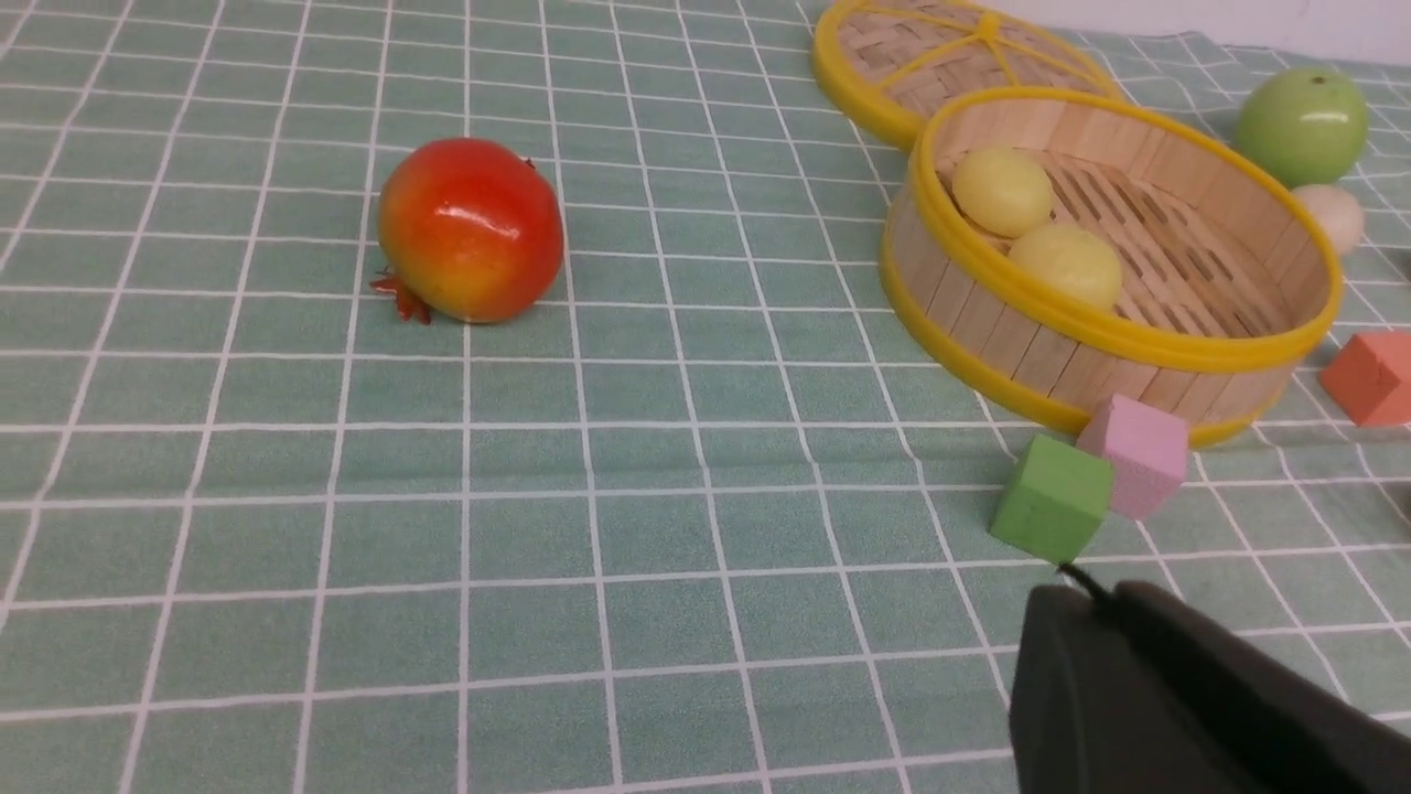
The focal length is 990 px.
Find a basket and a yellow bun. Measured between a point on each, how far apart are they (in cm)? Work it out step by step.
Basket: at (1221, 315), depth ≈ 50.0 cm
Yellow bun: at (1001, 189), depth ≈ 50.2 cm
Offset in the image plane ≈ 12.7 cm
Depth offset = 50.2 - 50.0 = 0.2 cm
Total distance = sqrt(offset in the image plane^2 + depth offset^2) = sqrt(12.7^2 + 0.2^2) = 12.7 cm
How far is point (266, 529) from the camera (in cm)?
35.2
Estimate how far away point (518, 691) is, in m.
0.33
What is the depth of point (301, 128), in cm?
51.9
